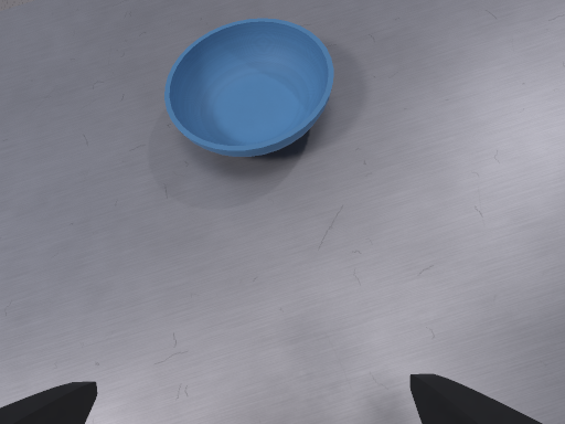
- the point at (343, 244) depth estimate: 20.3 cm.
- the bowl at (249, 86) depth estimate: 25.2 cm.
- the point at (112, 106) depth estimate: 26.6 cm.
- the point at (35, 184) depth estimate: 24.6 cm.
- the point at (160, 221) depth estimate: 22.3 cm.
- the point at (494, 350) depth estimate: 17.3 cm.
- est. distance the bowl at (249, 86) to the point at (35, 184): 14.8 cm.
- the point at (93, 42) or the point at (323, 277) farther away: The point at (93, 42).
